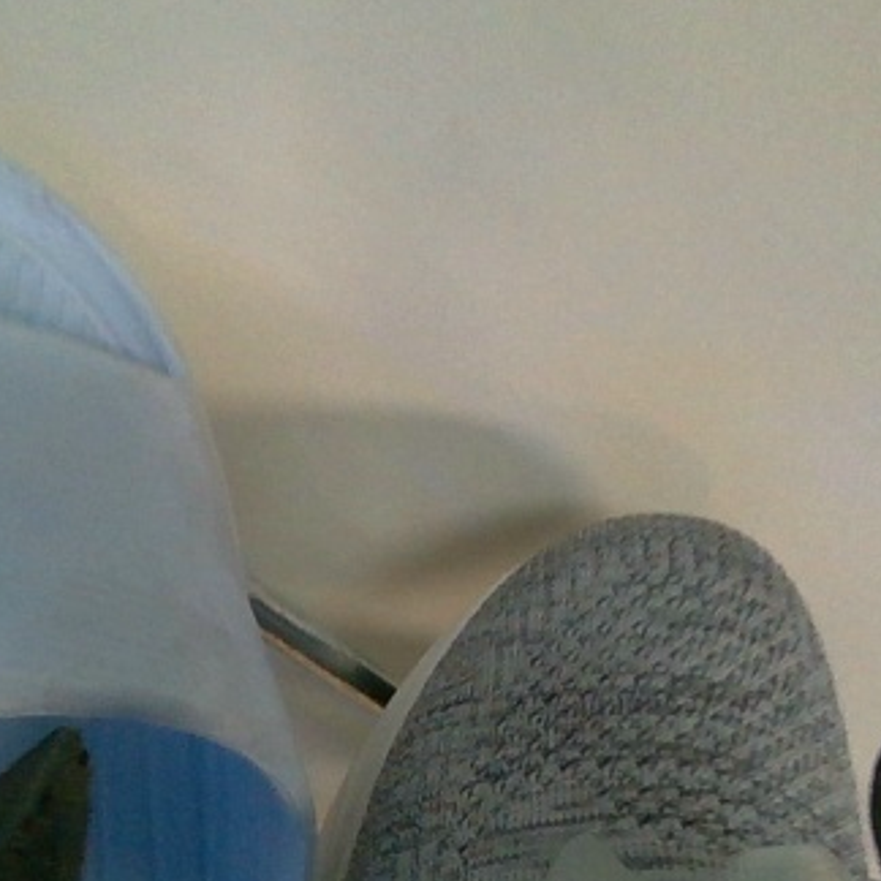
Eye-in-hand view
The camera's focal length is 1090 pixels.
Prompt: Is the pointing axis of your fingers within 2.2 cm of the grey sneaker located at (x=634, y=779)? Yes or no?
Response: No

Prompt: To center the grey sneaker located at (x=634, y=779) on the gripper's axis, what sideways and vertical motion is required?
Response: Right: 0.027 m, down: 0.042 m

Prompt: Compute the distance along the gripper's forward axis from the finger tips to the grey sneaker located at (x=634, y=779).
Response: About 0.043 m

